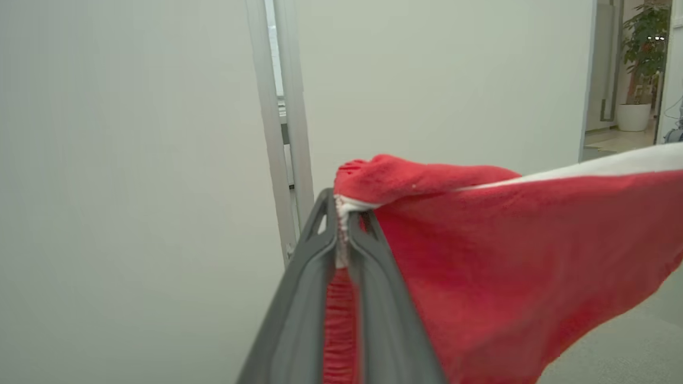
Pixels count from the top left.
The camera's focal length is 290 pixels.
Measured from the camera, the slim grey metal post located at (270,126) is 53 cm away.
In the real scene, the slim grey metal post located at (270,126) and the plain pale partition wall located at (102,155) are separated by 27 cm, point to point.
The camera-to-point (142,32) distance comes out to 42 cm.
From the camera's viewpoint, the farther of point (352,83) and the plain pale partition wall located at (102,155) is point (352,83).
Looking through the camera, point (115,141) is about 43 cm away.
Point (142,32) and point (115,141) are 17 cm apart.
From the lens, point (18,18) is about 35 cm away.
